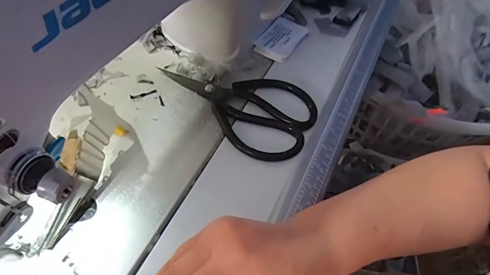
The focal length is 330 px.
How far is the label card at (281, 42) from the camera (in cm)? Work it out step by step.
Opposite edges: (293, 22), (265, 56)
Real size ≈ 5.9 cm
Size in the image = √((293 − 265)² + (56 − 22)²) = 44 px
Depth = focal length × real size / size in the image = 330 × 5.9 / 44 = 44.3 cm
